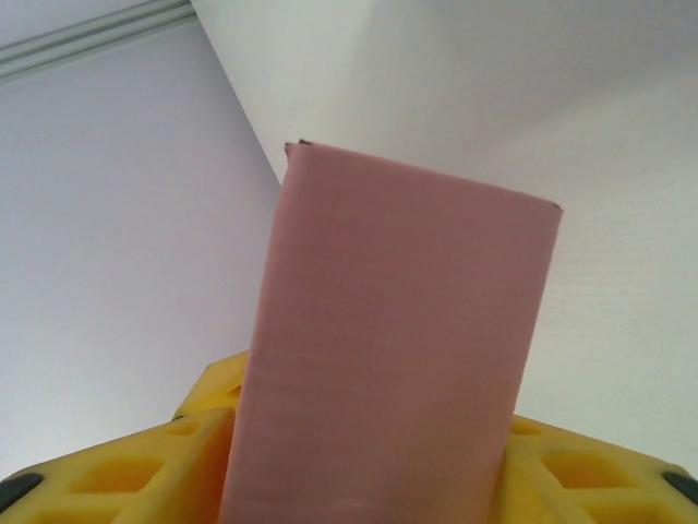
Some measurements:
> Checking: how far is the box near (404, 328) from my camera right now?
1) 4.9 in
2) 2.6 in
2
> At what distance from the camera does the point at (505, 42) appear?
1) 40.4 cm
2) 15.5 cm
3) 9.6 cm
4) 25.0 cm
2
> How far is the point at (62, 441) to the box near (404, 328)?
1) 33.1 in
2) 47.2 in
1
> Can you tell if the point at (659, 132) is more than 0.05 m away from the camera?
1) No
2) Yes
2
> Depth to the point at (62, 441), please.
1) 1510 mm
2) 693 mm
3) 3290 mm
2
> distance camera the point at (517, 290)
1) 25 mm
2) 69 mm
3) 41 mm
2
